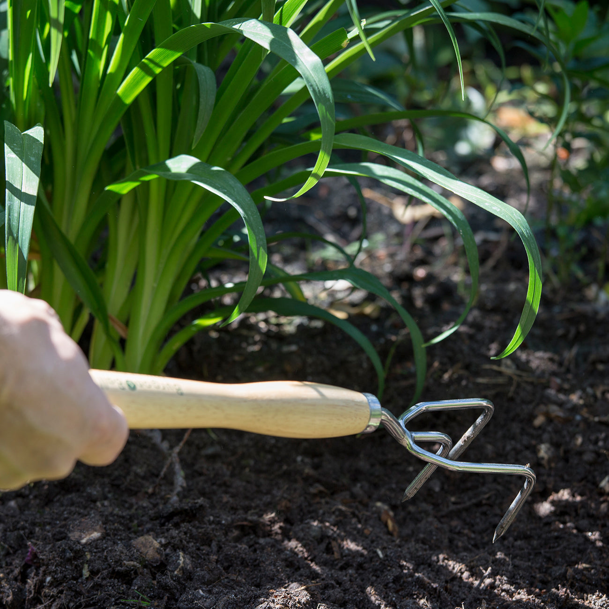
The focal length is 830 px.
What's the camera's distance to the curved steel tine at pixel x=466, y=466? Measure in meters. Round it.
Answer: 0.52 m.
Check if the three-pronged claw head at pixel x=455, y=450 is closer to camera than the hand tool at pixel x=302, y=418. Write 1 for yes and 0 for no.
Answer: 0
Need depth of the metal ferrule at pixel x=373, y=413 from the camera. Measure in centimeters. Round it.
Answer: 48 cm.
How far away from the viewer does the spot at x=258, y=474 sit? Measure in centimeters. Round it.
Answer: 68 cm.
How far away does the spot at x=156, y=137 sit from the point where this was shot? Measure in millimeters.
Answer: 604 mm.
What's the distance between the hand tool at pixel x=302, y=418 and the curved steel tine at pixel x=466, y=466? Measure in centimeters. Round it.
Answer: 12 cm.
